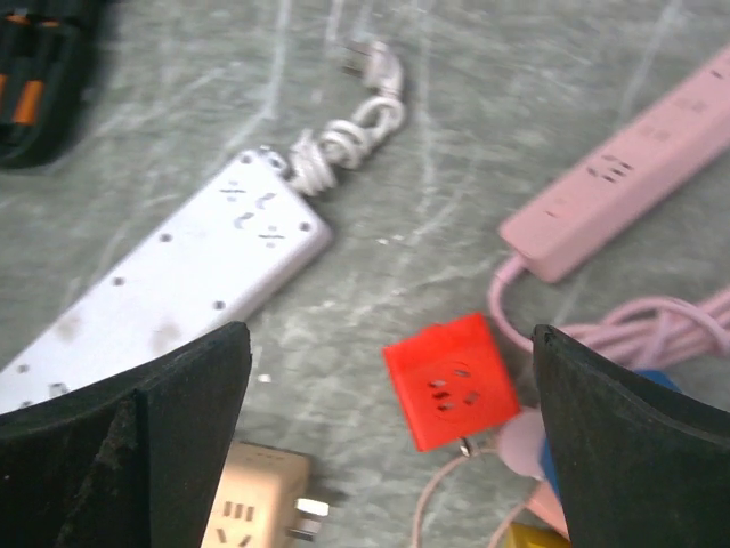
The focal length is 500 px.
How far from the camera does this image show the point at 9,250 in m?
0.39

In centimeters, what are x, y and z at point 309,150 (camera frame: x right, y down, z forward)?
(-3.5, -8.0, 32.2)

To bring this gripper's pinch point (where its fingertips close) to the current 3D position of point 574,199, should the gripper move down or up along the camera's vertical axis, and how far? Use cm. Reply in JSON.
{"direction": "up", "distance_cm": 6.2}

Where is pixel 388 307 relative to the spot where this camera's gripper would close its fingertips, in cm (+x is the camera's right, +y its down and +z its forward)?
(0.9, 0.4, 18.2)

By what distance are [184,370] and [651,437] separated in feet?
0.29

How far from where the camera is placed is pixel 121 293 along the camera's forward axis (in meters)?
0.33

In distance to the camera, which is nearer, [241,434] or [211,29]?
[241,434]

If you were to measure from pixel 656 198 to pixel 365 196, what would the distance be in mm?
184

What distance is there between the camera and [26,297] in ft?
1.25

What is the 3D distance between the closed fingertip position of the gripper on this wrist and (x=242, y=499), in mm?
179

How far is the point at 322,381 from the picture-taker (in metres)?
0.33

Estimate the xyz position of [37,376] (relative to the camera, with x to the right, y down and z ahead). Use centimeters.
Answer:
(-21.1, 6.6, 33.6)

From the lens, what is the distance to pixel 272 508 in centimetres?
27.2

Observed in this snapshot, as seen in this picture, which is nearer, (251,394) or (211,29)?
(251,394)

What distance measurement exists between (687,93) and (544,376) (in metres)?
0.26

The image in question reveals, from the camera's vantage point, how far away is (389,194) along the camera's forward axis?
341mm

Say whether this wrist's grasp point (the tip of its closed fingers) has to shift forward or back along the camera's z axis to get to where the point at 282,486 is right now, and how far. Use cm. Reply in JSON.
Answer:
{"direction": "forward", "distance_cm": 12.9}

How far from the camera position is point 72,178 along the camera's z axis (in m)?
0.39

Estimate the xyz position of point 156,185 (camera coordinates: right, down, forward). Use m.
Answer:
(-0.151, -0.064, 0.374)

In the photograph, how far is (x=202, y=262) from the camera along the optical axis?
324 millimetres

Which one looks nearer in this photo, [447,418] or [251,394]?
[447,418]

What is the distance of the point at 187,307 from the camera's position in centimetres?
32.1

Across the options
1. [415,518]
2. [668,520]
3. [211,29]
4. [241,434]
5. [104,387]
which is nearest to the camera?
[668,520]

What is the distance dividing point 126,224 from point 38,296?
0.08m

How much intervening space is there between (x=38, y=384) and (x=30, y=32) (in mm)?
255

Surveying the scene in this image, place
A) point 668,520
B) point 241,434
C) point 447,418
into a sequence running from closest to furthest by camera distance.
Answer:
1. point 668,520
2. point 447,418
3. point 241,434

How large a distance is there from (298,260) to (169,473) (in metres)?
0.23
